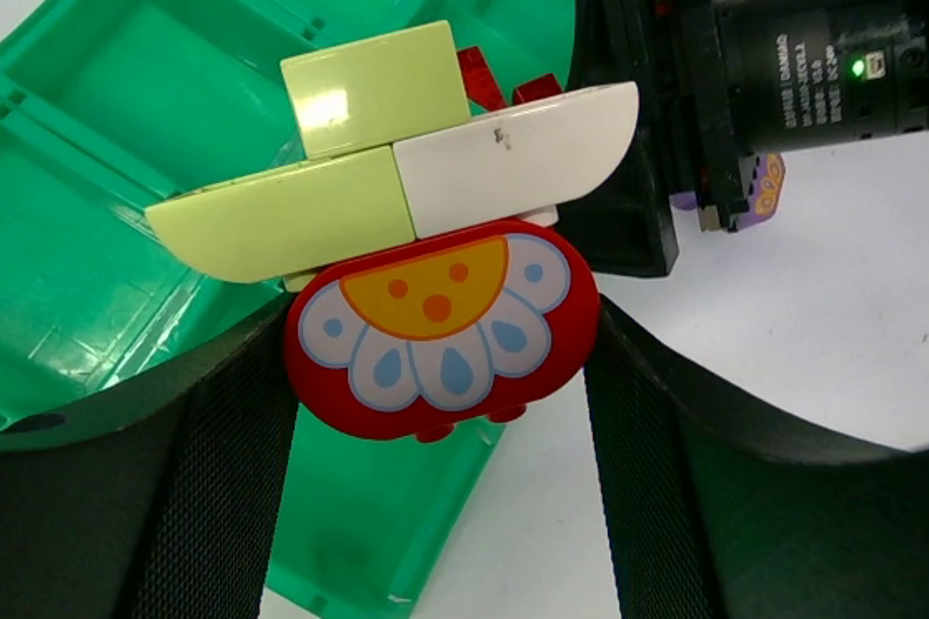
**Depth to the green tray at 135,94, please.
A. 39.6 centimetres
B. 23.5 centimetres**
A

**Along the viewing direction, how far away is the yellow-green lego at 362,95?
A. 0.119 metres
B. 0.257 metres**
A

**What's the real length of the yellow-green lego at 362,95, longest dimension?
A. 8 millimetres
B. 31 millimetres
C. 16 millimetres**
B

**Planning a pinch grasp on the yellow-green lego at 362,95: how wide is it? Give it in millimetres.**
18 millimetres

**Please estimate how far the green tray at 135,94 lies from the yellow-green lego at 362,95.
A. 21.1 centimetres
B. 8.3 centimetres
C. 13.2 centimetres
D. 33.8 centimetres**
D

